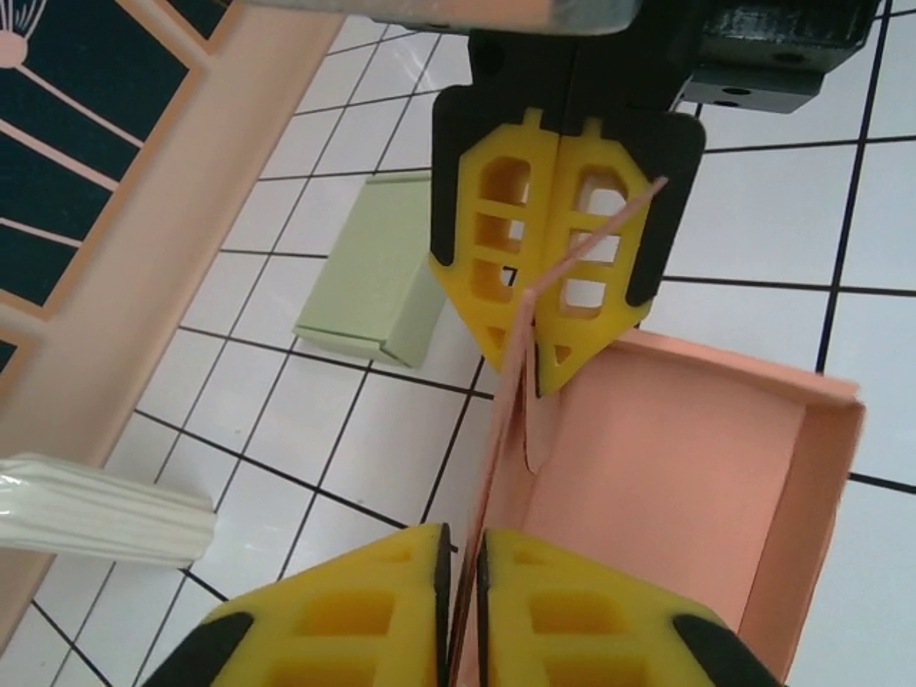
When adding a border on one side to centre the ribbed white vase, which side is left without a border, left or right?
a: left
b: right
Answer:
b
Where, left or right, would the ribbed white vase be in a left-right mirrored copy of the picture?
a: left
b: right
Answer:
b
If I pad the canvas so the paper box located at 687,473 ends up centred, which side needs no padding, left or right?
a: right
b: left
Answer:
b
